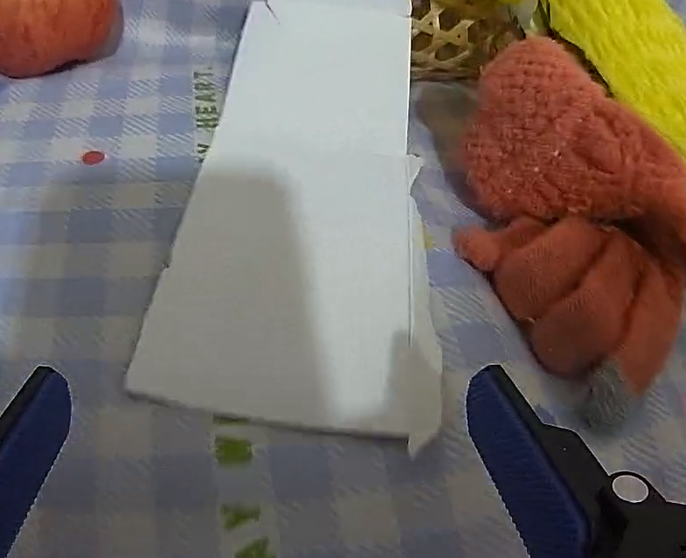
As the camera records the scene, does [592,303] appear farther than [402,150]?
No

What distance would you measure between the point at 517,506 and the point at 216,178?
0.511ft

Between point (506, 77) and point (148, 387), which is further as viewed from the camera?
point (506, 77)

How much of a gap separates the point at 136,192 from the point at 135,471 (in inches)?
4.13

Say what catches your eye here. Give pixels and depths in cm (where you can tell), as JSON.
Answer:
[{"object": "apple", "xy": [40, 10], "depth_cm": 19.2}, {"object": "orange knitted glove", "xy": [576, 193], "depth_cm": 18.1}, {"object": "flattened white box", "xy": [305, 219], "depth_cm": 19.1}, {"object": "yellow foam net", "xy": [602, 10]}]

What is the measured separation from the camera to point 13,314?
0.14 m

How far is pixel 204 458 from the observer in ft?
0.44

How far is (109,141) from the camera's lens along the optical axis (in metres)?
0.20

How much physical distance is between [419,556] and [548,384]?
0.07 m

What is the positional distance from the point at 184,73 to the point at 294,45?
59mm

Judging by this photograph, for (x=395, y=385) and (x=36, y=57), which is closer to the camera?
(x=395, y=385)

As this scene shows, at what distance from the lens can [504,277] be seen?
0.18m

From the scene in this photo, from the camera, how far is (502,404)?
3.97 inches

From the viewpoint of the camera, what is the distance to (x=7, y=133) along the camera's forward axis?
0.634 ft

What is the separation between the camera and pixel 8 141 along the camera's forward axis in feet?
0.62

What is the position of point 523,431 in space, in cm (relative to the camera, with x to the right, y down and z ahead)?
(3.3, 2.8, 9.2)

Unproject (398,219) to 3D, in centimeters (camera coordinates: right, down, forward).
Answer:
(2.0, -2.1, 19.7)

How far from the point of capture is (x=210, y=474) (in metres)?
0.13
